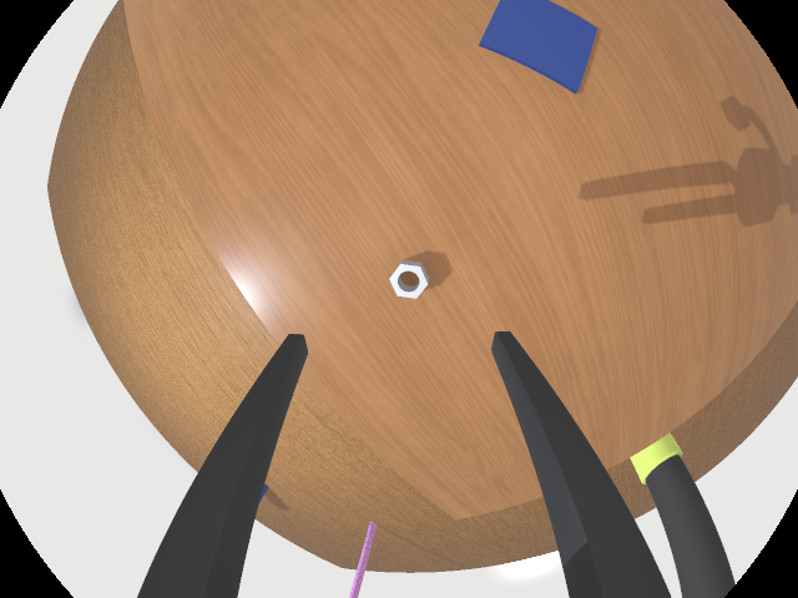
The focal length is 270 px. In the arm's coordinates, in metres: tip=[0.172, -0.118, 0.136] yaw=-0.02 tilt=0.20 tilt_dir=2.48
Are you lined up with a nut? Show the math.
Nut: at (405, 288)
Going straight down, the gripper lands at: (419, 276)
Gap right in the picture ≈ -0.011 m
Gap up in the picture ≈ -0.012 m
Picture right, in the arm's axes = (cos(yaw), sin(yaw)) = (cos(-0.02), sin(-0.02)) = (1.000, -0.020)
Picture up, in the arm's axes = (-sin(yaw), cos(yaw)) = (0.020, 1.000)
Move = gap right × picture right + gap up × picture up = -0.011 × (1.000, -0.020) + (-0.012) × (0.020, 1.000) = (-0.011, -0.012) m
Target = tip + move = (0.172, -0.118) + (-0.011, -0.012) = (0.161, -0.130) m
Distance to move = √((-0.011)² + (-0.012)²) = 0.016 m
Lined up (within 0.02 m)? 0.016 < 0.02, so yes
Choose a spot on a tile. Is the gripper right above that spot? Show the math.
Tile: at (541, 39)
Going straight down, the gripper lands at: (419, 276)
Gap right in the picture ≈ 0.097 m
Gap up in the picture ≈ 0.201 m
Picture right, in the arm's axes = (cos(yaw), sin(yaw)) = (cos(-0.02), sin(-0.02)) = (1.000, -0.020)
Picture up, in the arm's axes = (-sin(yaw), cos(yaw)) = (0.020, 1.000)
Move = gap right × picture right + gap up × picture up = 0.097 × (1.000, -0.020) + 0.201 × (0.020, 1.000) = (0.101, 0.199) m
Target = tip + move = (0.172, -0.118) + (0.101, 0.199) = (0.273, 0.081) m
Distance to move = √(0.101² + 0.199²) = 0.223 m
Lined up (within 0.02 m)? 0.223 ≥ 0.02, so no
